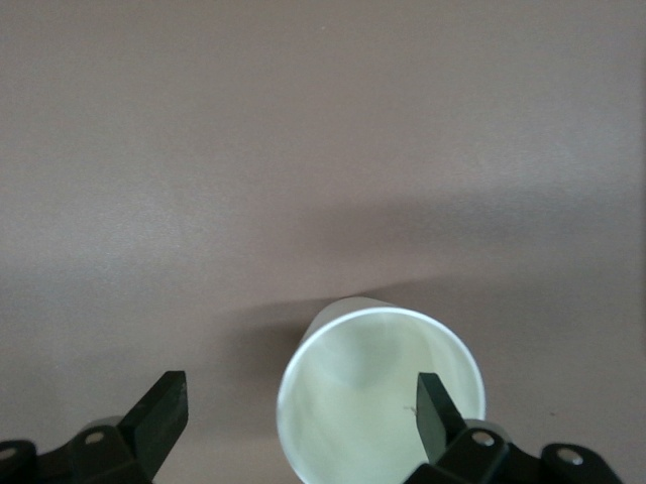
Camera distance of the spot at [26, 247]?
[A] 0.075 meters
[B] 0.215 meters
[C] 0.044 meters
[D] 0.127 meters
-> [B]
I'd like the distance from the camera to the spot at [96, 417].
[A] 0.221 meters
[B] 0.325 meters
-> [A]
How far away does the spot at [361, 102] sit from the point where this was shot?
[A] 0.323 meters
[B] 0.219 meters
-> [B]
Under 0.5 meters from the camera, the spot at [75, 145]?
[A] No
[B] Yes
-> [B]
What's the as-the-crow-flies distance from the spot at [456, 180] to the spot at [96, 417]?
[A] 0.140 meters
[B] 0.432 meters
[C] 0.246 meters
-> [C]
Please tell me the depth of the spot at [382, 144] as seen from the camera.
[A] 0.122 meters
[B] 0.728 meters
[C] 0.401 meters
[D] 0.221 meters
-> [D]
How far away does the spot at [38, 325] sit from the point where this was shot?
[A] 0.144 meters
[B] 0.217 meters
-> [B]
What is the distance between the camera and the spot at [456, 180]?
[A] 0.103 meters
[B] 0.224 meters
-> [B]
